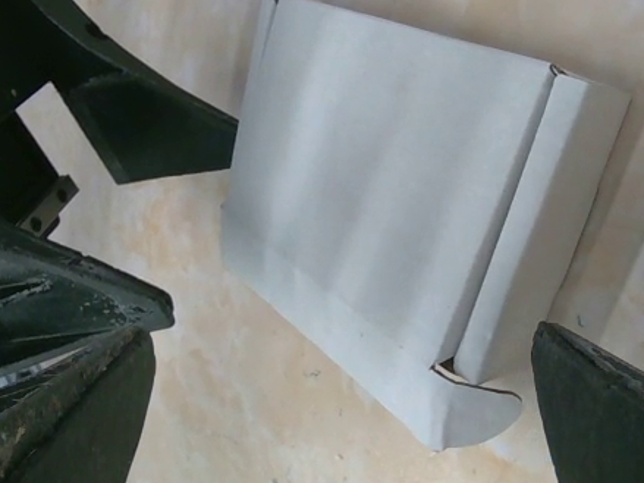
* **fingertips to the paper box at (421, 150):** 5cm
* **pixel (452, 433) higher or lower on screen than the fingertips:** lower
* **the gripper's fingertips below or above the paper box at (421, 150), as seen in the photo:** below
